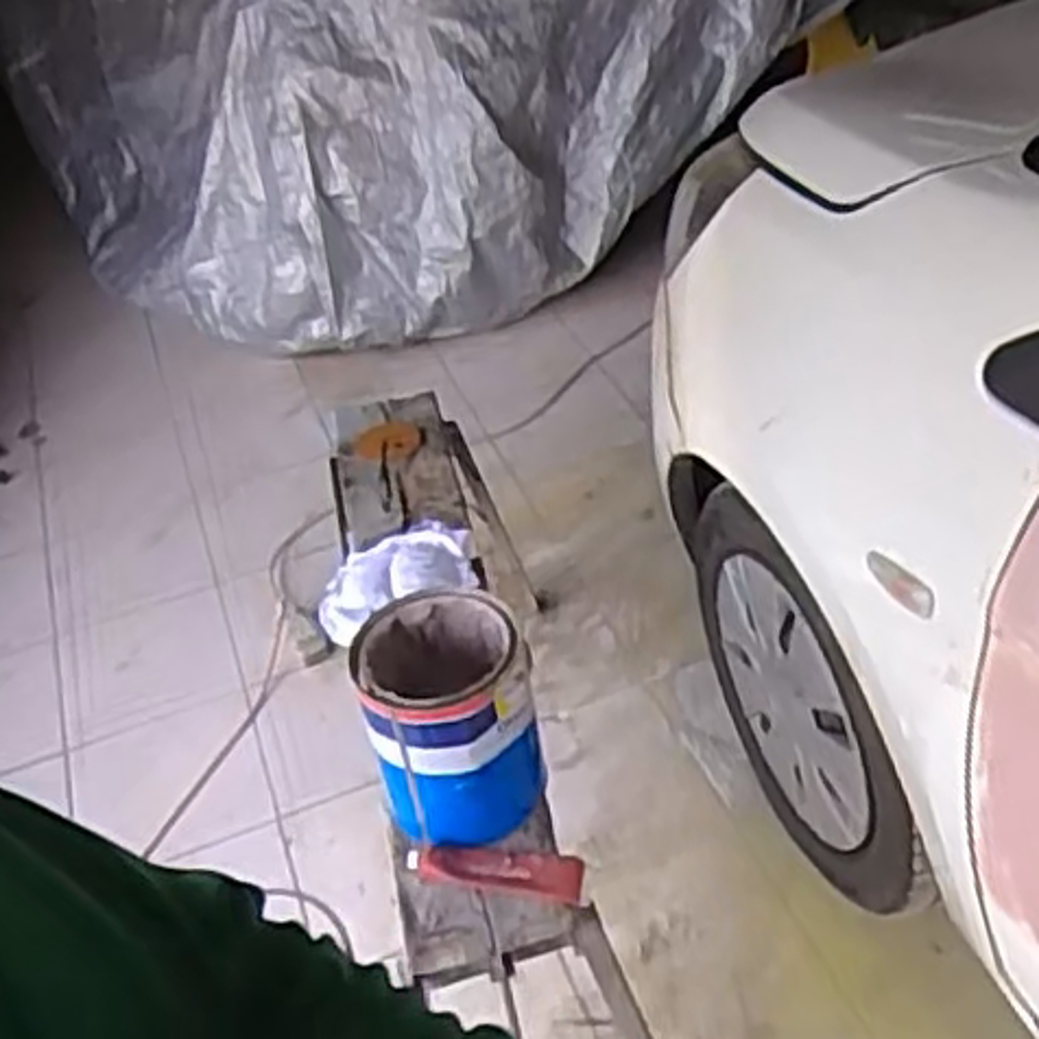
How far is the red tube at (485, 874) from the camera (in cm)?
125.5
